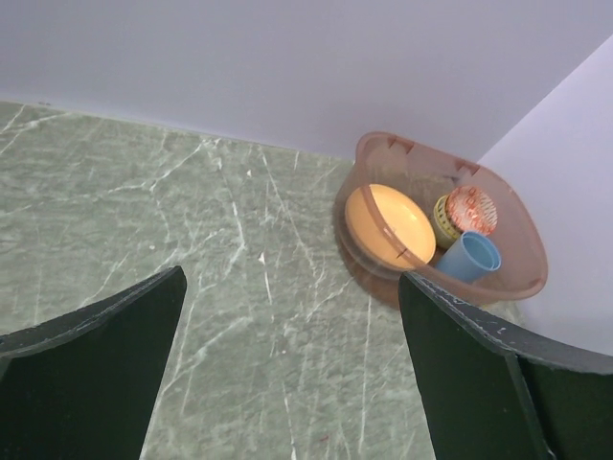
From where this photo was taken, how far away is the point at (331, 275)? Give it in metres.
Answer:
Around 0.685 m
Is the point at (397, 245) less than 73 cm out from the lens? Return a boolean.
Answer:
True
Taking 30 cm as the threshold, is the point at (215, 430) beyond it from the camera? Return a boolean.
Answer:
True
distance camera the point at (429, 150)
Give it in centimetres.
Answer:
Around 77.4 cm
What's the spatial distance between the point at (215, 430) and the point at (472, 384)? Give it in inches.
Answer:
Around 18.4 in
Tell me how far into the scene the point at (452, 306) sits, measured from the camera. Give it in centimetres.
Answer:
Around 10.2 cm
